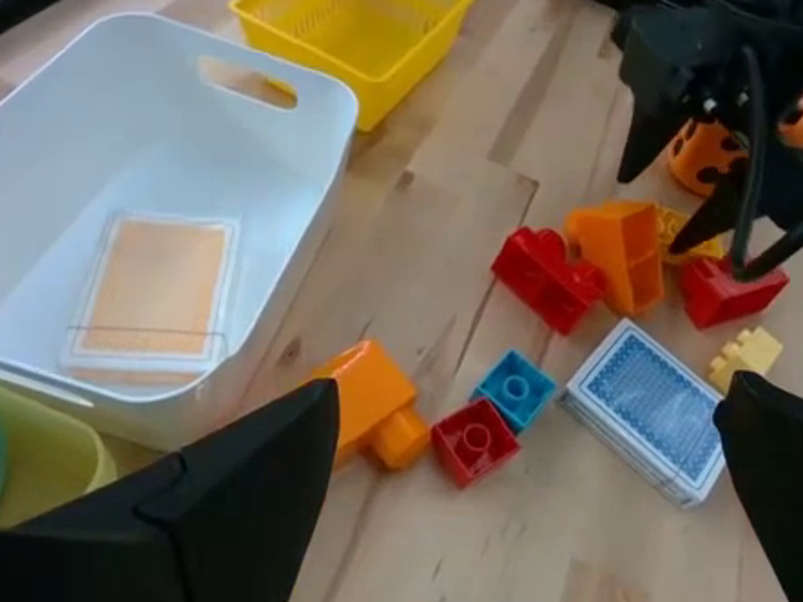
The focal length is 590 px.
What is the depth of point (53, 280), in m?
0.29
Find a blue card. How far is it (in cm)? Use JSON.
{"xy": [649, 407], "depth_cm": 32.1}
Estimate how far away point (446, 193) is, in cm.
39.6
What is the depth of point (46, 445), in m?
0.23
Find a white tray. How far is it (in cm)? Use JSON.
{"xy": [283, 211], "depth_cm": 34.6}
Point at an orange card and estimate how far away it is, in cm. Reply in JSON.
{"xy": [154, 292], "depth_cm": 28.4}
